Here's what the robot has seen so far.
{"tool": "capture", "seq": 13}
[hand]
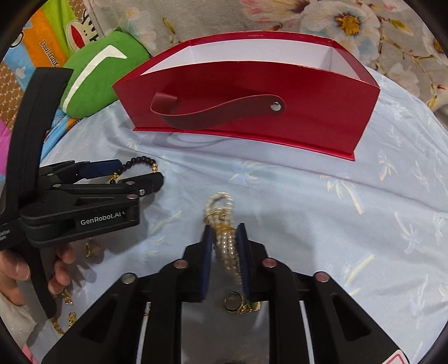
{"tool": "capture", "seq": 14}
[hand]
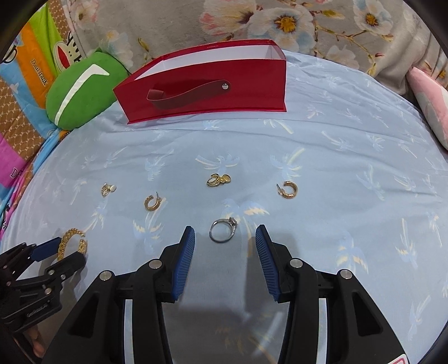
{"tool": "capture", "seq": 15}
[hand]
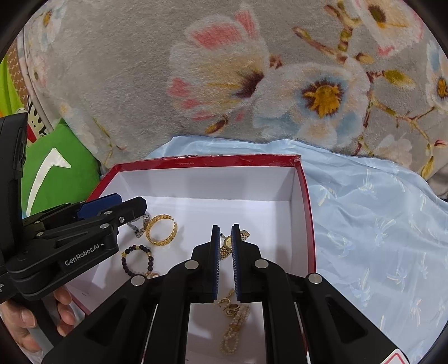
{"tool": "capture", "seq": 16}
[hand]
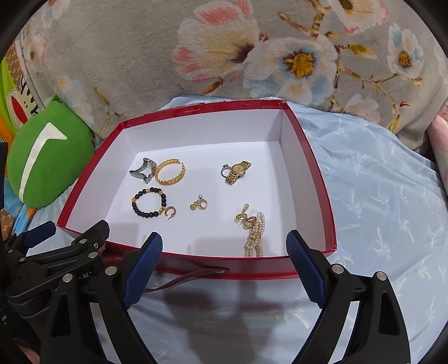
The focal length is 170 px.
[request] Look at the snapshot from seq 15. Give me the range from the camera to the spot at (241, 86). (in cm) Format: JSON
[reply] {"estimate_cm": 23.7}
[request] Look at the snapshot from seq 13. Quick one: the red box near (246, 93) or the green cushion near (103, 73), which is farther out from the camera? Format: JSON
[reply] {"estimate": "green cushion"}
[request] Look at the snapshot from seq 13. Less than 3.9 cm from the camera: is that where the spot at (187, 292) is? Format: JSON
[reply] {"estimate": false}
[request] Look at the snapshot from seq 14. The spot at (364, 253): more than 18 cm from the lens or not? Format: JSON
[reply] {"estimate": false}
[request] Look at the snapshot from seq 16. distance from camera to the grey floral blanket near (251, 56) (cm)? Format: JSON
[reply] {"estimate_cm": 26.8}
